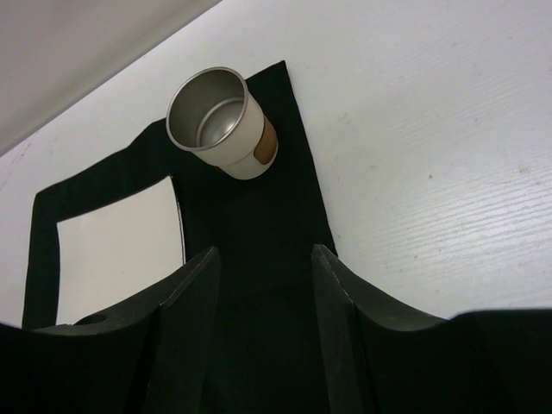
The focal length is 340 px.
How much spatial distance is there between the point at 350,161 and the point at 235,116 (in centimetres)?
12.0

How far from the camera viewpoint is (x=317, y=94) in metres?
0.334

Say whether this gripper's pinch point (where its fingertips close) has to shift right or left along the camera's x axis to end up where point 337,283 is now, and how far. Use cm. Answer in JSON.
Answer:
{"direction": "right", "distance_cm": 2.2}

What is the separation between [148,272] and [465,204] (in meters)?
0.307

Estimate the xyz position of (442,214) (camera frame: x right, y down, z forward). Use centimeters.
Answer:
(12.5, 0.4, 25.7)

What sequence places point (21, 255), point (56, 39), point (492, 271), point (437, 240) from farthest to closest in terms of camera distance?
point (21, 255), point (56, 39), point (437, 240), point (492, 271)

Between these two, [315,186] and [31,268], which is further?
[31,268]

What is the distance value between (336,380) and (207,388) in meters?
0.246

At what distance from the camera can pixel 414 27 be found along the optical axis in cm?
30.5

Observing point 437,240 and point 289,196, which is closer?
point 437,240

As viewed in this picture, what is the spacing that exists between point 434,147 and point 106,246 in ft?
1.205

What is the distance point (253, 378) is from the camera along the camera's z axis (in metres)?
0.281

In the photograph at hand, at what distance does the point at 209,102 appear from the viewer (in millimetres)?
316

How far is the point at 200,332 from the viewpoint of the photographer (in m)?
0.112

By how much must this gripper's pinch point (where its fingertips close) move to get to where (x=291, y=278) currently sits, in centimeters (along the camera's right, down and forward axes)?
(1.7, 3.9, 14.3)

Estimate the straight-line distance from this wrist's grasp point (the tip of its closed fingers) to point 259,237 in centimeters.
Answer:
16.8

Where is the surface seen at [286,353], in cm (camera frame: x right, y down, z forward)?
(0.7, 11.6, 27.4)

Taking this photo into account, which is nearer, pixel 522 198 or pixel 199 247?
pixel 522 198

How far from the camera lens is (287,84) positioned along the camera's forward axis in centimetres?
34.7

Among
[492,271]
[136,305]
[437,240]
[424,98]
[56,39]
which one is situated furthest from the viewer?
[56,39]

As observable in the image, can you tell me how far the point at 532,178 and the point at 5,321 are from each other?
2.148 ft

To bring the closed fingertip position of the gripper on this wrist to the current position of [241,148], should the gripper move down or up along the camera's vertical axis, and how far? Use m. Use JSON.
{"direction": "up", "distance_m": 0.070}

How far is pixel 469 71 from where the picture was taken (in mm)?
273

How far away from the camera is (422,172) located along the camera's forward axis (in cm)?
27.1

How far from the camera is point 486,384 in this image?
32 mm

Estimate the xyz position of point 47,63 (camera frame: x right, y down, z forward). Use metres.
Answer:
(-0.341, -0.216, 0.497)

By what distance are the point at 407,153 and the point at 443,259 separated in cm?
8.9
